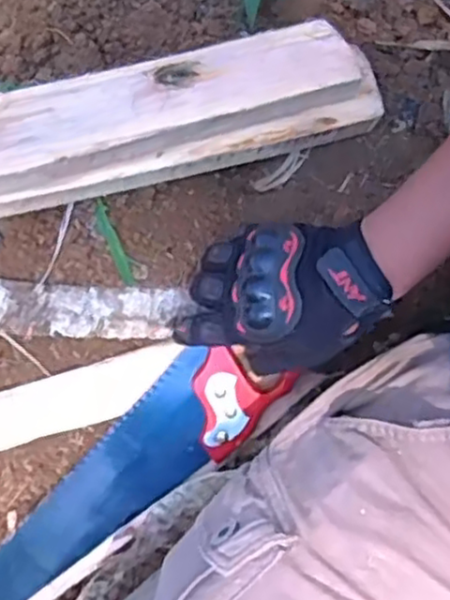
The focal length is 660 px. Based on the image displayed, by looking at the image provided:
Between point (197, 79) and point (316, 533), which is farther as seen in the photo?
point (197, 79)

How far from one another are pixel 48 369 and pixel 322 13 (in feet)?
1.409

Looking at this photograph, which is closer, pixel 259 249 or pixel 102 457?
pixel 259 249

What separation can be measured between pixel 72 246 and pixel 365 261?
268 mm

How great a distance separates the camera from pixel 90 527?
64.2cm

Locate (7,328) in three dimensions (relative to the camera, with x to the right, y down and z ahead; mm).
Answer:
(-173, 17, 584)

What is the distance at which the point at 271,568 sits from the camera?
43.8 cm

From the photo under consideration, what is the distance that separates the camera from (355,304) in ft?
1.557

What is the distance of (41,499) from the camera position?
2.129 ft

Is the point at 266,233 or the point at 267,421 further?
the point at 267,421

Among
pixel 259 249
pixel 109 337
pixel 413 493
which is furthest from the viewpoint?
pixel 109 337

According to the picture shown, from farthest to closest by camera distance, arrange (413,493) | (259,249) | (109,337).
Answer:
1. (109,337)
2. (259,249)
3. (413,493)

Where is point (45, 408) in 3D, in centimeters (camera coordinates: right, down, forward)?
(-14.9, 8.5, 62.4)

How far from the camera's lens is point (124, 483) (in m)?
0.637

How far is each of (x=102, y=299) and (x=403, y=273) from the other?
26.5 cm

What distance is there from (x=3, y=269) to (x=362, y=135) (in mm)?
355

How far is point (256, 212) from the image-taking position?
2.108ft

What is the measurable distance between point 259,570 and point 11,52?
483mm

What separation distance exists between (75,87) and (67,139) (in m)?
0.058

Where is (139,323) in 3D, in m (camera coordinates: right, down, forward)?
(-0.072, 0.016, 0.607)

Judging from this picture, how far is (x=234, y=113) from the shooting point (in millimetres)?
554

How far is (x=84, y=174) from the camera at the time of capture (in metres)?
0.553

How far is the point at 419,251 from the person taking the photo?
0.477m
